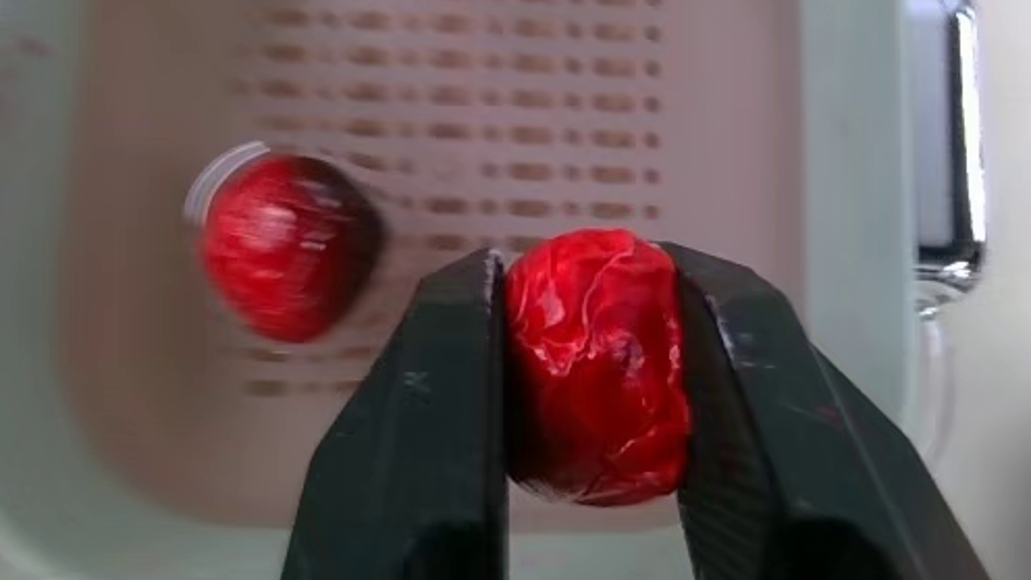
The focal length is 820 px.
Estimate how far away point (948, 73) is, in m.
0.12
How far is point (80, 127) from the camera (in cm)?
14.7
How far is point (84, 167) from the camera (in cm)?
14.8
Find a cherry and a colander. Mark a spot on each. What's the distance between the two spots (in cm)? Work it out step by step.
Cherry: pixel (599, 373), depth ≈ 7.6 cm
Colander: pixel (524, 17), depth ≈ 16.4 cm
Offset in the image plane ≈ 5.3 cm
Depth offset = 16.4 - 7.6 = 8.8 cm
Total distance = √(offset in the image plane² + depth offset²) = √(5.3² + 8.8²) = 10.3 cm
